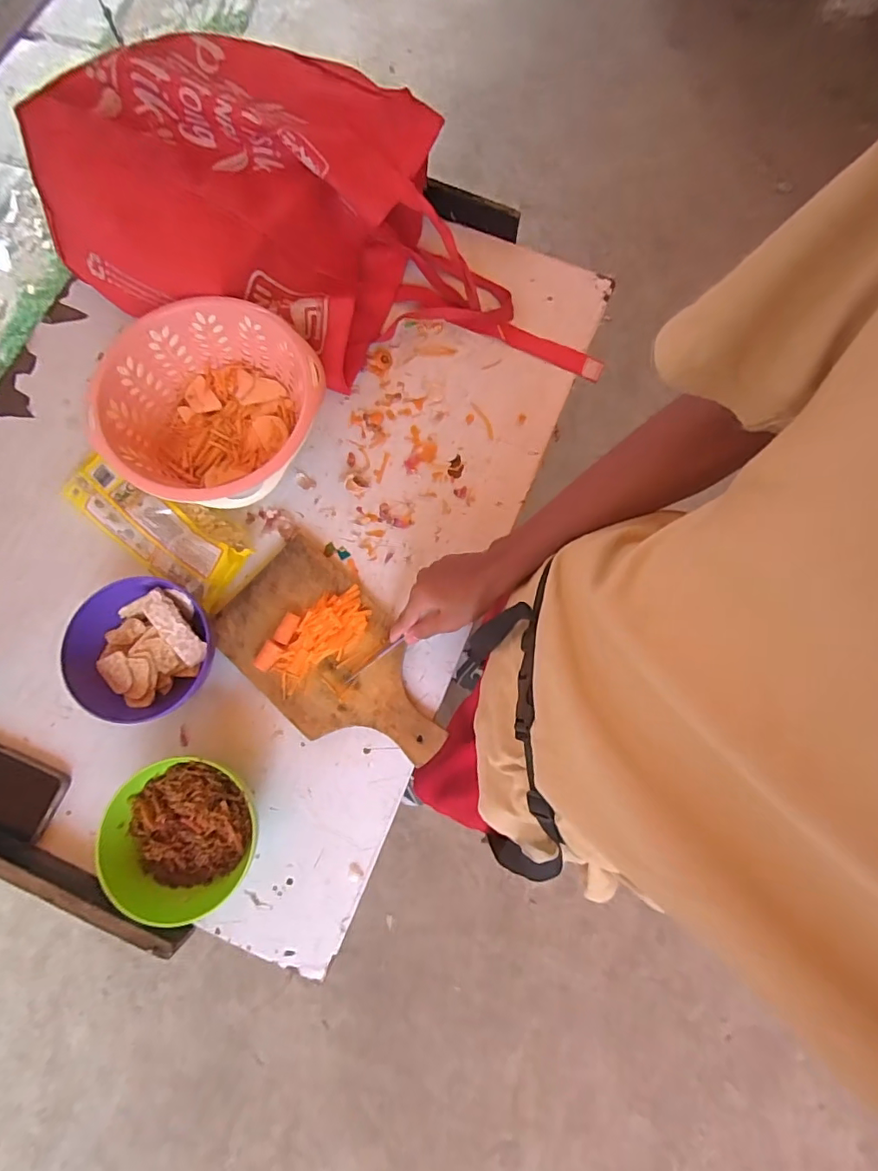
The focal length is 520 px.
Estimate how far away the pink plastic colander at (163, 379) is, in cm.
62.6
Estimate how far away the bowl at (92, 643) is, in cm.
57.8
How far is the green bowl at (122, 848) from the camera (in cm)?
54.5
